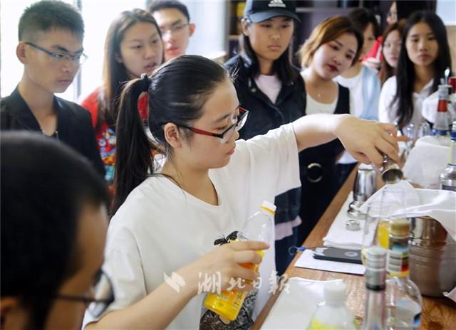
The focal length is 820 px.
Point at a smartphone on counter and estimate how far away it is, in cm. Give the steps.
Position in the image: (338, 254)
Endpoints: (313, 252), (360, 257)
Span in pixels = √((360 − 313)² + (257 − 252)²) = 47 px
Real span ≈ 12.9 cm
Distance from the camera = focal length × real span / span in pixels = 820 × 12.9 / 47 = 225.1 cm
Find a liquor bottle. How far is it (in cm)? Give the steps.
Position in the image: (442, 113)
Endpoints: (440, 136), (444, 84)
Span in pixels = √((444 − 440)² + (136 − 84)²) = 52 px
Real span ≈ 19.1 cm
Distance from the camera = focal length × real span / span in pixels = 820 × 19.1 / 52 = 301.2 cm
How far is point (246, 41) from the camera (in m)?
3.250
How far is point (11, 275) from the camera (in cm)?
132.4
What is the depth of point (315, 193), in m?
3.393
